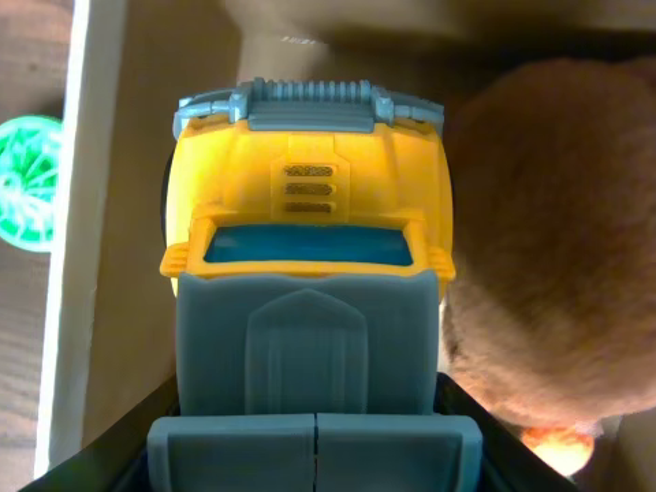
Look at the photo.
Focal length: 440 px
The camera's distance to the spot at <439, 468> comes out to 6.4 cm.
The spot at <410, 282> appears at a camera distance of 6.7 cm.
Between the spot at <336, 28> and the spot at <439, 468>, the distance is 15.4 cm.
